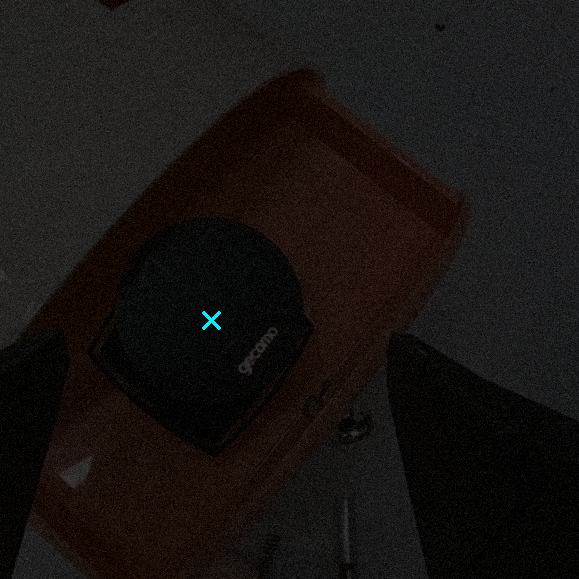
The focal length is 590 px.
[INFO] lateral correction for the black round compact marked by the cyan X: Left: 0.2 inches.
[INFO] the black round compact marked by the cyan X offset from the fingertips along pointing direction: 1.1 inches.
